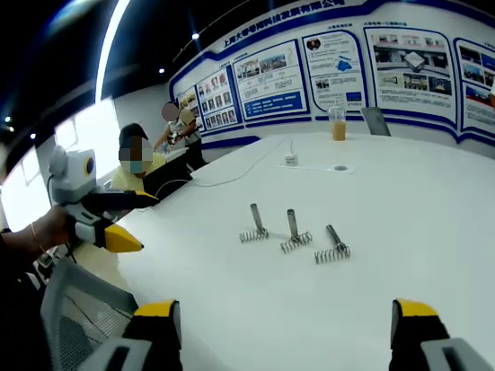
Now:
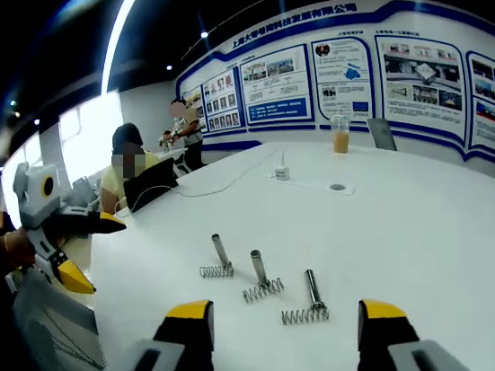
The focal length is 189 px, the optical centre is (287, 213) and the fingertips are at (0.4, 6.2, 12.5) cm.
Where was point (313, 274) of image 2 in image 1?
[333, 228]
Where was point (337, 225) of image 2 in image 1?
[346, 196]
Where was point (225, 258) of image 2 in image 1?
[260, 224]
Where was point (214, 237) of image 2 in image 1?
[252, 206]
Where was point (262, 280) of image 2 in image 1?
[294, 235]
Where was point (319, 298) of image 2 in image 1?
[340, 242]
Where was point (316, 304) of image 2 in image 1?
[339, 245]
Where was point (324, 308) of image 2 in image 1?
[346, 248]
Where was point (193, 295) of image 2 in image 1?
[235, 256]
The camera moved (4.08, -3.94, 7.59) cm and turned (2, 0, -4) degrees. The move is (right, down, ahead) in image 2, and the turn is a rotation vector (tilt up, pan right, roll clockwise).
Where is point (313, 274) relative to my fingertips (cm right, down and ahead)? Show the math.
Match in image 1: (333, 228)
Lens distortion: too large to triangulate
Depth ≈ 24.5 cm
Right of the camera ≈ 3.6 cm
Down from the camera ≈ 8.2 cm
Offset = (right, down, depth) - fingertips = (3.6, 8.2, 24.5) - (0.4, 6.2, 12.5) = (3.2, 2.0, 12.0) cm
Would closing now pinch that exact spot? no
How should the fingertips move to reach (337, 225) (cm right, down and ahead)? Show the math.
Match in image 1: (346, 196)
Lens distortion: too large to triangulate
Depth ≈ 33.5 cm
Right of the camera ≈ 9.1 cm
Down from the camera ≈ 2.2 cm
Offset = (right, down, depth) - fingertips = (9.1, 2.2, 33.5) - (0.4, 6.2, 12.5) = (8.7, -4.0, 21.0) cm
Would closing now pinch that exact spot? no
